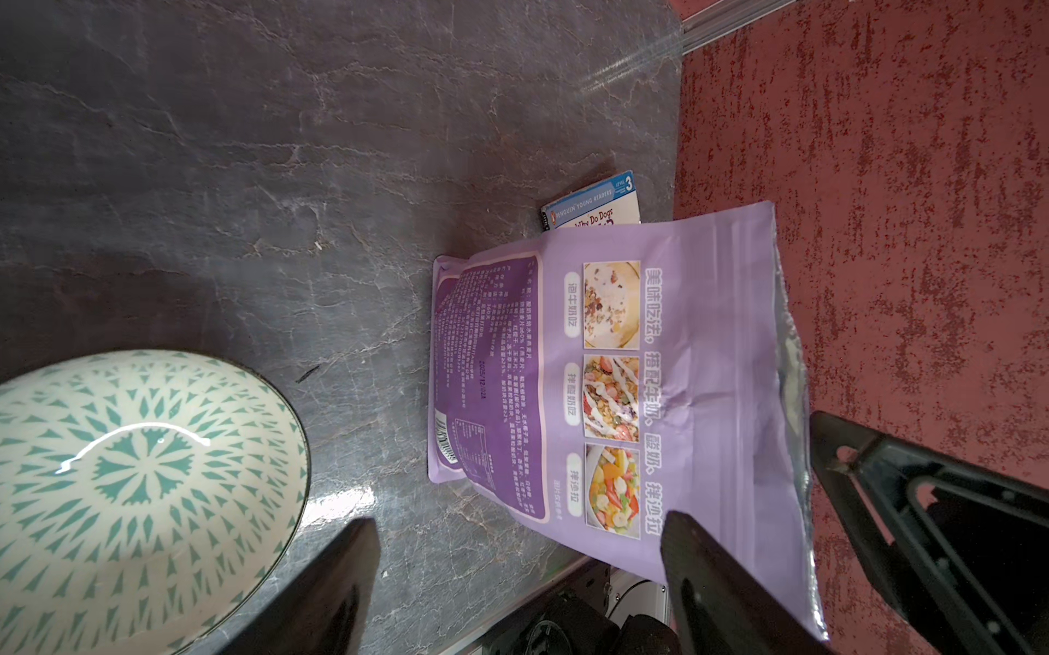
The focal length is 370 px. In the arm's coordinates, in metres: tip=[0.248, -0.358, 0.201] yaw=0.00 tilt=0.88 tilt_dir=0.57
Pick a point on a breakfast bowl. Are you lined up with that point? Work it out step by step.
Breakfast bowl: pixel (130, 482)
Where the gripper would land if it went straight down: (301, 403)
Gap right in the picture ≈ -0.074 m
Gap up in the picture ≈ -0.019 m
Picture right, in the arm's axes = (cos(yaw), sin(yaw)) = (cos(0.00), sin(0.00)) = (1.000, 0.000)
Picture up, in the arm's axes = (-sin(yaw), cos(yaw)) = (0.000, 1.000)
Move = gap right * picture right + gap up * picture up = -0.074 * (1.000, 0.000) + (-0.019) * (0.000, 1.000) = (-0.074, -0.019) m
Target = tip + move = (0.248, -0.358) + (-0.074, -0.019) = (0.174, -0.377) m
Distance to move = sqrt((-0.074)^2 + (-0.019)^2) = 0.076 m
Lined up (within 0.02 m)? 0.076 >= 0.02, so no
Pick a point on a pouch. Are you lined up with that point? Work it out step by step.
Pouch: pixel (624, 385)
Where the gripper would land if it went straight down: (301, 403)
Gap right in the picture ≈ 0.091 m
Gap up in the picture ≈ 0.021 m
Picture right, in the arm's axes = (cos(yaw), sin(yaw)) = (cos(0.00), sin(0.00)) = (1.000, 0.000)
Picture up, in the arm's axes = (-sin(yaw), cos(yaw)) = (0.000, 1.000)
Move = gap right * picture right + gap up * picture up = 0.091 * (1.000, 0.000) + 0.021 * (0.000, 1.000) = (0.091, 0.021) m
Target = tip + move = (0.248, -0.358) + (0.091, 0.021) = (0.339, -0.337) m
Distance to move = sqrt(0.091^2 + 0.021^2) = 0.093 m
Lined up (within 0.02 m)? 0.093 >= 0.02, so no
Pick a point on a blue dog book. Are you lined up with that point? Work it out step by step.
Blue dog book: pixel (596, 207)
Where the gripper would land if it went straight down: (301, 403)
Gap right in the picture ≈ 0.291 m
Gap up in the picture ≈ 0.160 m
Picture right, in the arm's axes = (cos(yaw), sin(yaw)) = (cos(0.00), sin(0.00)) = (1.000, 0.000)
Picture up, in the arm's axes = (-sin(yaw), cos(yaw)) = (0.000, 1.000)
Move = gap right * picture right + gap up * picture up = 0.291 * (1.000, 0.000) + 0.160 * (0.000, 1.000) = (0.291, 0.160) m
Target = tip + move = (0.248, -0.358) + (0.291, 0.160) = (0.539, -0.198) m
Distance to move = sqrt(0.291^2 + 0.160^2) = 0.332 m
Lined up (within 0.02 m)? 0.332 >= 0.02, so no
